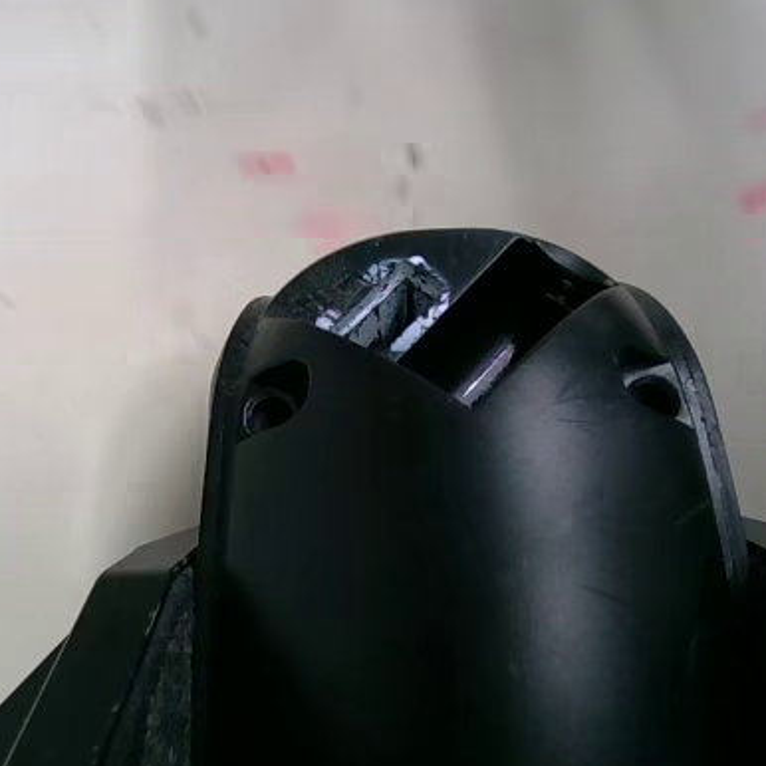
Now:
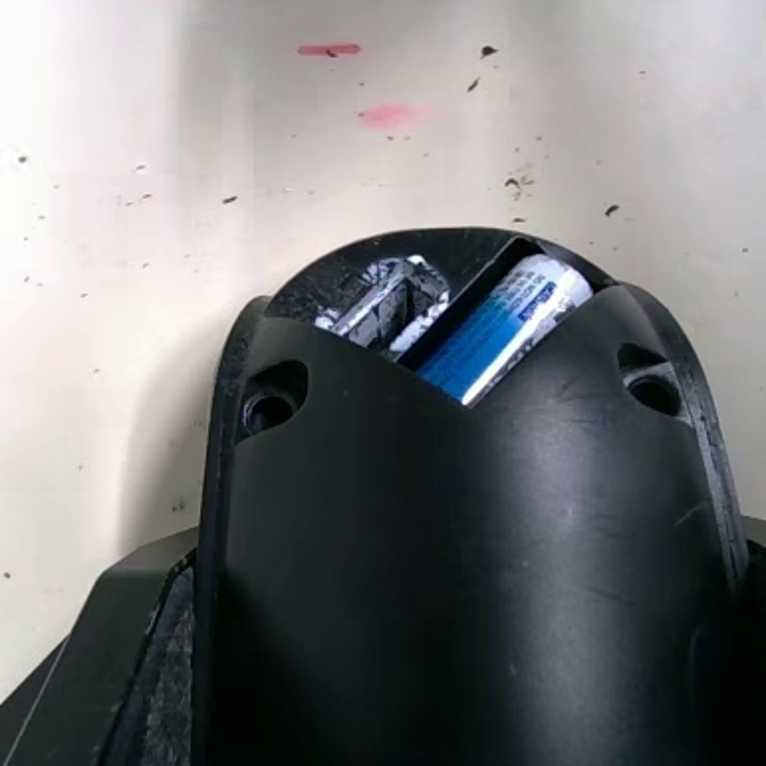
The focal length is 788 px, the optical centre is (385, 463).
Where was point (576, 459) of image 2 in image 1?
moved
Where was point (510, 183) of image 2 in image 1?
hidden
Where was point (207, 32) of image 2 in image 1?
[169, 175]
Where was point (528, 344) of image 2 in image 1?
moved
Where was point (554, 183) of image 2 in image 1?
hidden
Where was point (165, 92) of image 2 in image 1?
[135, 232]
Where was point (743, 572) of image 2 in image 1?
on the gripper
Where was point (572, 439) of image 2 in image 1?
moved
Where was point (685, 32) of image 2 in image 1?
[593, 138]
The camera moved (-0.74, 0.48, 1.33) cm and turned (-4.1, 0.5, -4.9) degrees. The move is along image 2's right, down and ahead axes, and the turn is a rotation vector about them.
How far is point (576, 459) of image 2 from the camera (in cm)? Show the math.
Same point in image 1: it moved, so can't triangulate
Depth by eye: about 8.2 cm
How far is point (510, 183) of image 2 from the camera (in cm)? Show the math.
Same point in image 1: hidden, so can't triangulate
Depth by eye: about 12.9 cm
